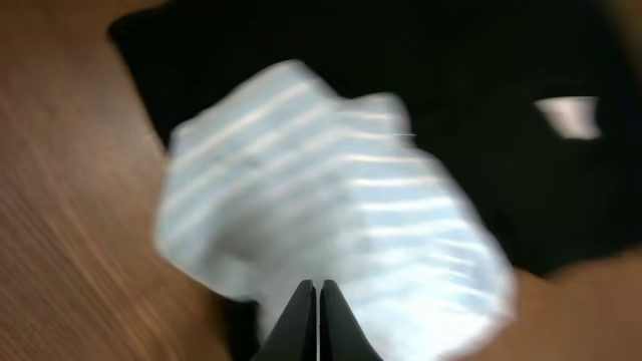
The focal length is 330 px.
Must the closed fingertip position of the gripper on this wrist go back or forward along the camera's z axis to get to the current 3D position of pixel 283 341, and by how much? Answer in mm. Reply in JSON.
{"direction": "back", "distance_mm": 34}

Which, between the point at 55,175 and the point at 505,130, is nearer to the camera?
the point at 55,175

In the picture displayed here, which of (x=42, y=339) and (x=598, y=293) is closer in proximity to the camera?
(x=42, y=339)

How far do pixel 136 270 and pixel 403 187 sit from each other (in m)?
0.153

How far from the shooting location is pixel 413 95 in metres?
0.191

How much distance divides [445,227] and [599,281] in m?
0.246

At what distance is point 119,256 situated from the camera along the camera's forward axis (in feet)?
0.573

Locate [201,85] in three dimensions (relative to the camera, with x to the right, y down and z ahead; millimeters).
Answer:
(-65, -51, 173)

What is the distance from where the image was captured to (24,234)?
0.161 m

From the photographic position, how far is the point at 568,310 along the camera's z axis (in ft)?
0.961

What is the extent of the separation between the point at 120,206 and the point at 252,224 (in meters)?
0.077

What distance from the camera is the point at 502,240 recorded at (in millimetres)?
199

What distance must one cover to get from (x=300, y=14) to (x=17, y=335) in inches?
8.57

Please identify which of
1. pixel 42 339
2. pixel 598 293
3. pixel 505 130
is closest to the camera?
pixel 42 339

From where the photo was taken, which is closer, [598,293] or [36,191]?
[36,191]

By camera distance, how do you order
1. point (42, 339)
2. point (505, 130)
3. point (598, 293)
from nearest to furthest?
1. point (42, 339)
2. point (505, 130)
3. point (598, 293)

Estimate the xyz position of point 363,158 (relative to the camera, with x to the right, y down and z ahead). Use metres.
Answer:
(0.022, -0.012, 0.172)

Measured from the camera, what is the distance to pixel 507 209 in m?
0.199

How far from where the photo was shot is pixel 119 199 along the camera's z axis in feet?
0.577

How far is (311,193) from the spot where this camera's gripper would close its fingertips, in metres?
0.075

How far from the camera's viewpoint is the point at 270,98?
0.161m

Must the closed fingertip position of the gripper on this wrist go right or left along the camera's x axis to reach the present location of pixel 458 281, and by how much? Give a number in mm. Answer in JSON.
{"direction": "right", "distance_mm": 76}

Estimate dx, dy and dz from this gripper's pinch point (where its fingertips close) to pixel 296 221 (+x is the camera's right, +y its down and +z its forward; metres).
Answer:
(-0.012, -0.014, 0.066)

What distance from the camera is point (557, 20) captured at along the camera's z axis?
19.8 centimetres

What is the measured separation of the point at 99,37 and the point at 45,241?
0.365ft

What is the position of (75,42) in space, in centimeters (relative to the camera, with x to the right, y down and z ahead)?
(-13.1, -7.4, 17.1)
